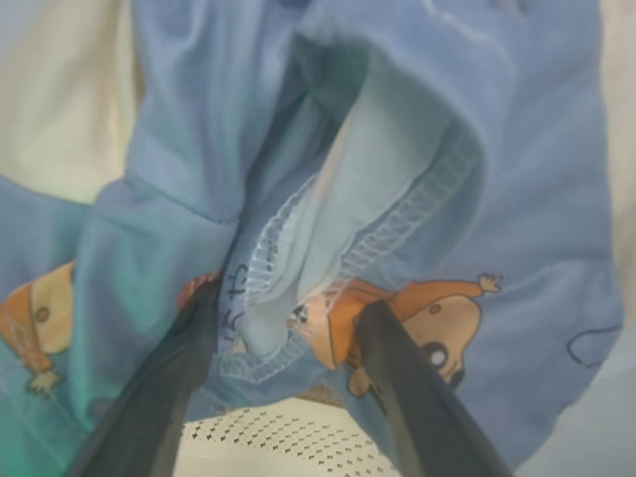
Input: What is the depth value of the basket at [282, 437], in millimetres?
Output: 257 mm.
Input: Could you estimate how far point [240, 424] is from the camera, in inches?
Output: 9.7 in.
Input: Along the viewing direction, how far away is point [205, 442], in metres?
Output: 0.266 m.
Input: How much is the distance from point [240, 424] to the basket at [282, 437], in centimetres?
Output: 3.7 cm.
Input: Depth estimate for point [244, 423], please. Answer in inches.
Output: 9.6 in.
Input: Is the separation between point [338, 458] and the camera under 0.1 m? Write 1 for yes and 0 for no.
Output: 0
